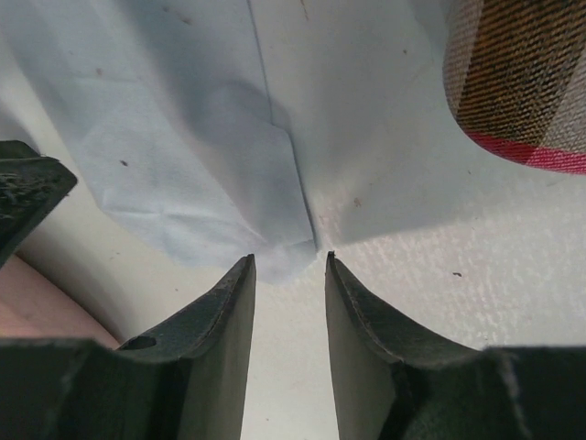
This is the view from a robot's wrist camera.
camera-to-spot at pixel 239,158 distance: 15 centimeters
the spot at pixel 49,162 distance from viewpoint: 14 centimeters
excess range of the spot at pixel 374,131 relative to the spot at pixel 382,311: 3 centimeters
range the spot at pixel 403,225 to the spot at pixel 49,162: 13 centimeters
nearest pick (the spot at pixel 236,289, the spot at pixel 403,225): the spot at pixel 236,289
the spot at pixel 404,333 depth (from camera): 8 centimeters
